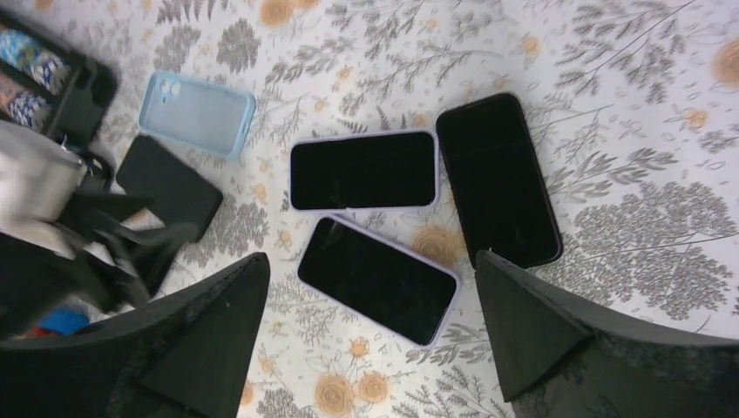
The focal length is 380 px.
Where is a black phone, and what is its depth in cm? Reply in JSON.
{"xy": [496, 182], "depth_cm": 32.2}
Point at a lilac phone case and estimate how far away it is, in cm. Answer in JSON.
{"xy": [342, 221], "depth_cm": 36.3}
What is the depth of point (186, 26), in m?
0.450
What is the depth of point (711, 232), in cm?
28.5
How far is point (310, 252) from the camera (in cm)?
36.8
